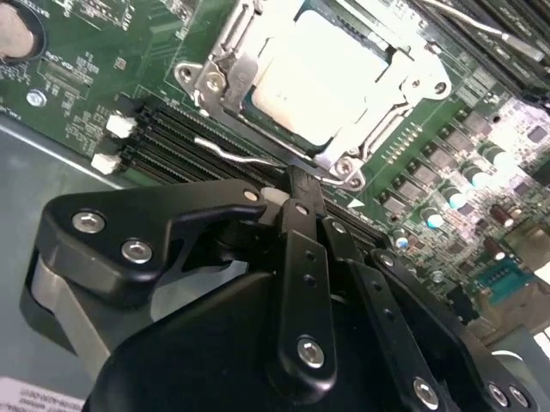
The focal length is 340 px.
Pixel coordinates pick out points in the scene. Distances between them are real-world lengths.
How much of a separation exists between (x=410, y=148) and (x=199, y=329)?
13.6cm

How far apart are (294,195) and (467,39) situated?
0.094m

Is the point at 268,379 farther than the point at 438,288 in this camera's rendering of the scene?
No

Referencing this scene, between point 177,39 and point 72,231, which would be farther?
point 177,39

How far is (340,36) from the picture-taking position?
0.429 ft

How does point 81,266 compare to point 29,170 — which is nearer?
point 81,266

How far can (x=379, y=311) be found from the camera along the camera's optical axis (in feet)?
0.273

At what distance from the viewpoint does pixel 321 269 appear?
0.089 metres

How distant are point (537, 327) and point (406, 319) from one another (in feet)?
0.413

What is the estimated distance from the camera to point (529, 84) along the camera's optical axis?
142mm

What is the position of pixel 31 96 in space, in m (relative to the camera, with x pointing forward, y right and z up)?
(0.151, -0.109, 0.048)

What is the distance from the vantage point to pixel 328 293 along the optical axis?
0.269ft

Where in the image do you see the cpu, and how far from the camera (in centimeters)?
(316,72), 13.8 centimeters

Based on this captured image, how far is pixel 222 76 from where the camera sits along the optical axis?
0.142m

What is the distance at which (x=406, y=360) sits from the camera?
0.232 ft

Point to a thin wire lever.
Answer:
[230, 156]

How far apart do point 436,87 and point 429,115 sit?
12 mm

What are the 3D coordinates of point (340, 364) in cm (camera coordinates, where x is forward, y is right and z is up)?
(7.1, 1.4, -3.4)

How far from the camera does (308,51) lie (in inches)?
5.26
